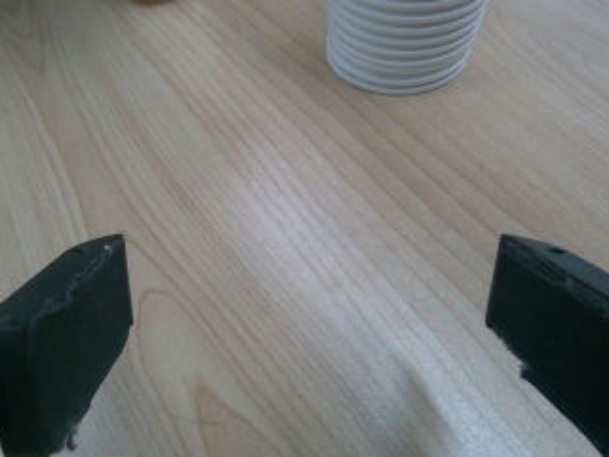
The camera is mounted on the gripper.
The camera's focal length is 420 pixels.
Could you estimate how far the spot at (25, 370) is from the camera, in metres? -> around 0.057 m
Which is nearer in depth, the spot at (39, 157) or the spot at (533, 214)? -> the spot at (533, 214)
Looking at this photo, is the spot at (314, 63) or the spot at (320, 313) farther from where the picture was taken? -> the spot at (314, 63)
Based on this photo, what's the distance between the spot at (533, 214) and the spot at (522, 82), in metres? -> around 0.078 m
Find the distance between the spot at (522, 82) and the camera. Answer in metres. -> around 0.207 m
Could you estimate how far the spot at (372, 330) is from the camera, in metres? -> around 0.143 m
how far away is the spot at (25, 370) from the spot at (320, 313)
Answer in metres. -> around 0.102 m
